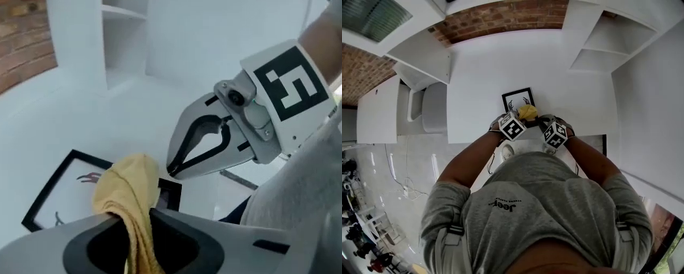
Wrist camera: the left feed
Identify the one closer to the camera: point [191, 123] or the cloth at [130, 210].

the cloth at [130, 210]

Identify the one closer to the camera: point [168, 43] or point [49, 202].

point [49, 202]

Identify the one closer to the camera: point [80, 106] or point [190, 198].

point [190, 198]

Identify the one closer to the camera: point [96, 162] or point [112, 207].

point [112, 207]

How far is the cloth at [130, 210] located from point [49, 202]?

14.1 cm

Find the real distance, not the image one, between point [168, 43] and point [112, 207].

58.0 cm

